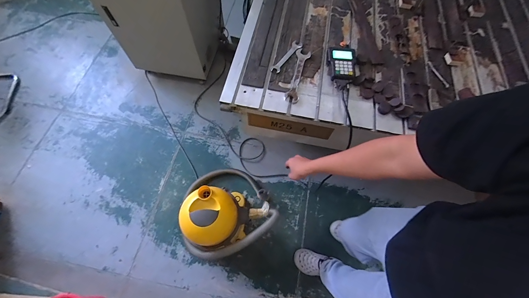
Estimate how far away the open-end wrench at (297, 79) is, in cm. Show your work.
Opposite edges: (301, 49), (287, 100)
Actual size across the view ~ 20.1 cm
Size in the image = sqrt((301 - 287)**2 + (100 - 49)**2) = 53 px
Focal length ~ 230 px
Depth = focal length * actual size / size in the image = 230 * 20.1 / 53 = 87.2 cm
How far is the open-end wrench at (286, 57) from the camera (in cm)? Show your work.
Opposite edges: (297, 43), (271, 71)
Actual size across the view ~ 15.3 cm
Size in the image = sqrt((297 - 271)**2 + (71 - 43)**2) = 38 px
Depth = focal length * actual size / size in the image = 230 * 15.3 / 38 = 92.6 cm
